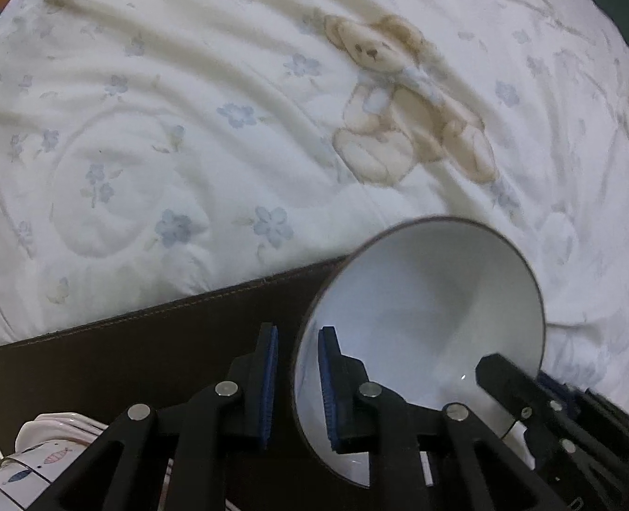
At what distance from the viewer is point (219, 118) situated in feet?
0.482

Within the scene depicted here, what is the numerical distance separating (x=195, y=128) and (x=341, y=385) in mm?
152

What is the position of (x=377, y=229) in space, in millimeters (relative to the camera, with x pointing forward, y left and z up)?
(149, -33, 14)

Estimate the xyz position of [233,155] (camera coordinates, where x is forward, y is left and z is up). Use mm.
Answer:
(147, 44, 55)

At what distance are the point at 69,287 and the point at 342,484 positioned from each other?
0.216m

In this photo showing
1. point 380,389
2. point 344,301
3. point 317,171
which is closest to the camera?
point 380,389

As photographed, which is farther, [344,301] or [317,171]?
[317,171]

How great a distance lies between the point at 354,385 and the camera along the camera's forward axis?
0.264 feet

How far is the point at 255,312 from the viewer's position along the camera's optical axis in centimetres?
14.3

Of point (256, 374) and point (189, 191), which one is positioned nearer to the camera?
point (256, 374)

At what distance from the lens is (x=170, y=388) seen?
13.6cm

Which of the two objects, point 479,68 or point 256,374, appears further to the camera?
point 479,68

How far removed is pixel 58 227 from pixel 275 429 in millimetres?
192

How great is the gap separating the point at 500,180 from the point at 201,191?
17.2 centimetres

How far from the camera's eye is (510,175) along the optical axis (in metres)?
0.140

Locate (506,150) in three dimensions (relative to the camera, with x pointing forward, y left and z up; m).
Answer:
(0.140, -0.120, 0.064)

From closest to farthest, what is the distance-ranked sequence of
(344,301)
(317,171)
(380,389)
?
1. (380,389)
2. (344,301)
3. (317,171)

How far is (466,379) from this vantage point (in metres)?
0.123

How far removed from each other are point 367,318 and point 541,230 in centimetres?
13.0

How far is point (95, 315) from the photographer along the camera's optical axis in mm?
137

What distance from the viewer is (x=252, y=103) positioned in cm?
14.8

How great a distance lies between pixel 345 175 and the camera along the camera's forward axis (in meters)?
0.150

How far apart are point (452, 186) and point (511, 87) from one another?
10.4 cm
